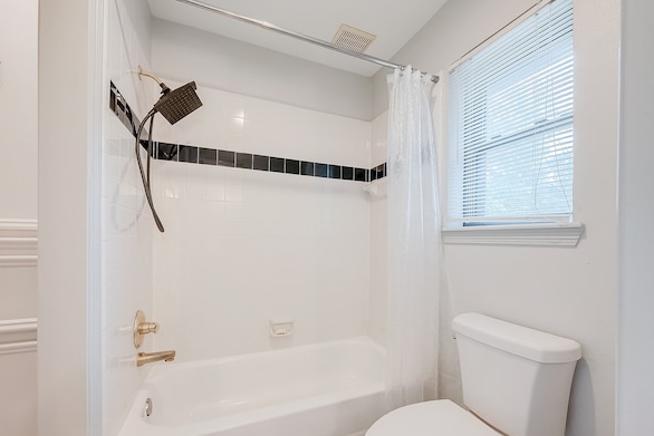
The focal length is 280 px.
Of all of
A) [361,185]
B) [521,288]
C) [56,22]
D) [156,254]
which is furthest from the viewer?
[361,185]

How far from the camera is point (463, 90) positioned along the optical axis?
1.39m

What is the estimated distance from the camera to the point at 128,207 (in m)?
1.24

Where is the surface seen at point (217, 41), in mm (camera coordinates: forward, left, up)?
(1769, 693, 1121)

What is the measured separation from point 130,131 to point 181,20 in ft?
2.87

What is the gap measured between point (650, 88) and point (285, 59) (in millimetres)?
2040

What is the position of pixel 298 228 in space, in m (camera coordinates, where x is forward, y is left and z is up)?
(1.94, 0.19, -0.07)

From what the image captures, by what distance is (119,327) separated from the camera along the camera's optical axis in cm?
112

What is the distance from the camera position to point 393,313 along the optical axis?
1.40m

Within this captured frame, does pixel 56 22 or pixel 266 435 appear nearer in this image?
pixel 56 22

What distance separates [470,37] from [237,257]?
178 cm

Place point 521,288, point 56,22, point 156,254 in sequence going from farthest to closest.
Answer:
point 156,254
point 521,288
point 56,22

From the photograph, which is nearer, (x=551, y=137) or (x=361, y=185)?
(x=551, y=137)

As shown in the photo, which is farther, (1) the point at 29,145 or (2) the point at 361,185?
(2) the point at 361,185

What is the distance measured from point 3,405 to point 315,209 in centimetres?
165

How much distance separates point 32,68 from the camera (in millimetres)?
1161

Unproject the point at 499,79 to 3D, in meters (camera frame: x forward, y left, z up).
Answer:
(1.21, -0.78, 0.63)

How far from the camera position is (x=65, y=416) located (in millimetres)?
888

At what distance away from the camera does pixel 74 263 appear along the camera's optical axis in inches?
34.3

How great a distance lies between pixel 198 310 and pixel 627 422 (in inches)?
72.7

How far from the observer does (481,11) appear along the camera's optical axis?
1262 mm

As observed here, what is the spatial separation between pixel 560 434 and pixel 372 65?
2.19m

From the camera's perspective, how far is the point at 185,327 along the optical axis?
5.53 feet
